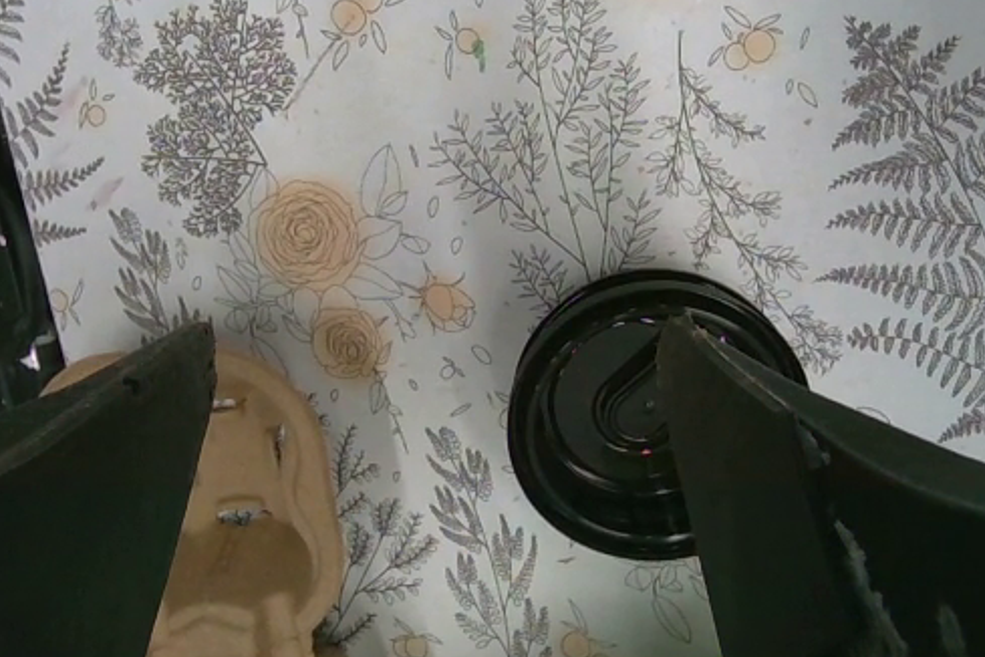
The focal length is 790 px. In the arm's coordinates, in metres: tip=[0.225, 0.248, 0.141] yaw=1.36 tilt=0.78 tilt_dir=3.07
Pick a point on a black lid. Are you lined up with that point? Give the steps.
Black lid: pixel (593, 462)
Going straight down, the gripper lands at: (494, 260)
Offset right in the picture ≈ 0.034 m
Offset up in the picture ≈ -0.062 m
Picture right, in the arm's axes = (cos(yaw), sin(yaw)) = (cos(1.36), sin(1.36)) = (0.209, 0.978)
Picture up, in the arm's axes = (-sin(yaw), cos(yaw)) = (-0.978, 0.209)
Move = offset right × picture right + offset up × picture up = 0.034 × (0.209, 0.978) + (-0.062) × (-0.978, 0.209) = (0.068, 0.020) m
Goal = tip + move = (0.225, 0.248) + (0.068, 0.020) = (0.293, 0.268) m
Distance to move = √(0.068² + 0.020²) = 0.071 m
Lined up (within 0.02 m)? 0.071 ≥ 0.02, so no
